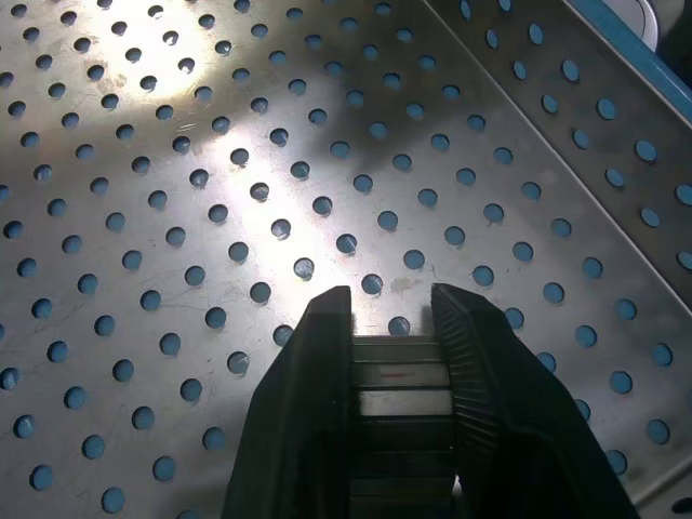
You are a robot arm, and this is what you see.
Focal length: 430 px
1. Between the metal rollers at (400, 378) and the point at (504, 360), what's the distance? I need it in inches.
0.9 inches
2. depth check: the point at (554, 83) vs the metal rollers at (400, 378), which is farther
the point at (554, 83)
3. Who's farther from the camera here, the point at (364, 87) or the point at (234, 283)?
the point at (364, 87)
